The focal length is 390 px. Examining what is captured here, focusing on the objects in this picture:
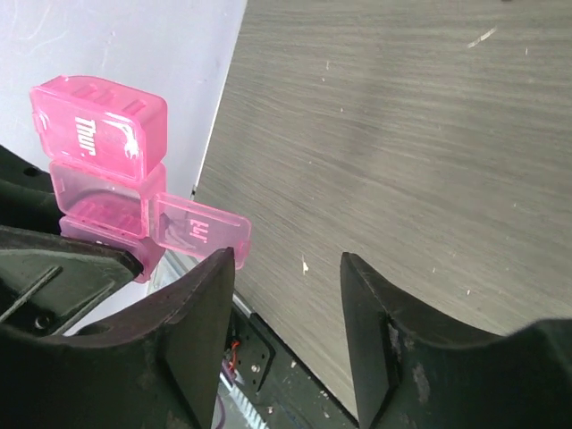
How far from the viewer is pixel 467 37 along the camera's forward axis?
13.12 inches

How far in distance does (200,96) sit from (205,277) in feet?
2.17

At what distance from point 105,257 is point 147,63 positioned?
579 mm

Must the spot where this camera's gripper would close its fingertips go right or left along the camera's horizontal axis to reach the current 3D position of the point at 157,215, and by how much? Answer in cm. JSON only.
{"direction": "left", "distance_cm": 5.0}

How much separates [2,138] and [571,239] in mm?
707

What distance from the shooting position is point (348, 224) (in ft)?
1.38

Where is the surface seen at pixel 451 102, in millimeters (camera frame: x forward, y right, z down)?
(339, 147, -99)

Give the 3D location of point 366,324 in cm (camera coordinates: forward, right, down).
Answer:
(9.3, 2.0, 2.7)

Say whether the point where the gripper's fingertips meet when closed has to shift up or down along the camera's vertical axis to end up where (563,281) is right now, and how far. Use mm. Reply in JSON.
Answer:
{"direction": "down", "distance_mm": 30}

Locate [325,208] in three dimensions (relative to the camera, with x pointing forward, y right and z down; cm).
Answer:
(44.8, 4.6, -0.7)

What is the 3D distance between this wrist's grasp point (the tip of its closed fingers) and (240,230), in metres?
0.02

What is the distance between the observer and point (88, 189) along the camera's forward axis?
147mm

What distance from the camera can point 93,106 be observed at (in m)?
0.12

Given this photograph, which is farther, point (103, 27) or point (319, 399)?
point (103, 27)

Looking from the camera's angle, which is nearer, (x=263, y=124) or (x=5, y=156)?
(x=5, y=156)

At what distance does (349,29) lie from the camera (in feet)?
1.46

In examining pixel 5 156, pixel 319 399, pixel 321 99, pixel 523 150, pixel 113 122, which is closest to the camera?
pixel 113 122

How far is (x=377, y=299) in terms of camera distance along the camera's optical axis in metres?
0.09

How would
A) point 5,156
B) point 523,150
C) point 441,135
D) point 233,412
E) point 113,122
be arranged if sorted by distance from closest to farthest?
1. point 113,122
2. point 5,156
3. point 523,150
4. point 441,135
5. point 233,412

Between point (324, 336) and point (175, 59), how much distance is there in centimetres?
52.5

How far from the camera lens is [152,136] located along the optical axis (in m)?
0.13

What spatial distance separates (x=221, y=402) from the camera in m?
0.57

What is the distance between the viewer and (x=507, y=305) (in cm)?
29.0

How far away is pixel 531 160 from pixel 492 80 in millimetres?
76

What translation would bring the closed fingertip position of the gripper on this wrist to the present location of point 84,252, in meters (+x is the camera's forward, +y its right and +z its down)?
(0.012, -0.083, -0.001)

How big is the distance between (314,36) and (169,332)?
0.49m

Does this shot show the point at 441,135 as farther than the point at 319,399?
No
